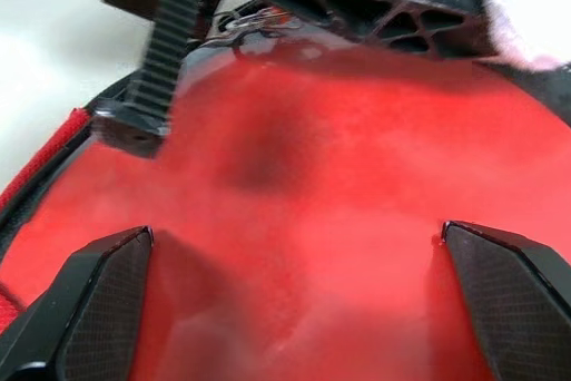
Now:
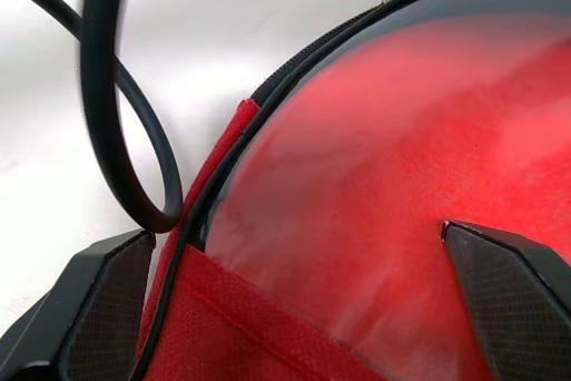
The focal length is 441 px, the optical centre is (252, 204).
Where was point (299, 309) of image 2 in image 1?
hidden
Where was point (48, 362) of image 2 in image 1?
on the gripper
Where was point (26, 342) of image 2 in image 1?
on the gripper
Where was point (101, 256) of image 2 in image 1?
on the gripper
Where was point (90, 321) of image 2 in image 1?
on the gripper
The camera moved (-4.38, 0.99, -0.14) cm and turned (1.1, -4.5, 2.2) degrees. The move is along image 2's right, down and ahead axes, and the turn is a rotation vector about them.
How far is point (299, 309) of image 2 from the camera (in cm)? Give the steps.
In image 1: hidden, so can't triangulate
Depth ≈ 10.2 cm
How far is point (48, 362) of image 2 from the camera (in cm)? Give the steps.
In image 1: it moves with the camera, so can't triangulate
Depth ≈ 5.7 cm
